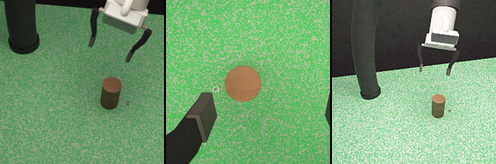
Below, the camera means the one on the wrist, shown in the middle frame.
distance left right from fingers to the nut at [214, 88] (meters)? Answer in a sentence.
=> For the fingers to line up with the nut at [214, 88], the hand should shift 0.094 m to the left.
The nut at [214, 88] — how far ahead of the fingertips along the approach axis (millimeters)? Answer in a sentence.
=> Measured along the approach axis, the fingertips are short of the nut at [214, 88] by 137 mm.
